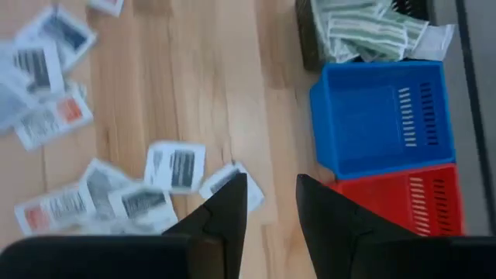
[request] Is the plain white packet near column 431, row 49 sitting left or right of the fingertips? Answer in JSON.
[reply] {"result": "right"}
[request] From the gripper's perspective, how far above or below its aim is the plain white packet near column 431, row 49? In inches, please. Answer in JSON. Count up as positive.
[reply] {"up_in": 2.1}
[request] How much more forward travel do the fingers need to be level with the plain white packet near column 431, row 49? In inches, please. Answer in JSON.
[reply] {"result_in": 7.8}
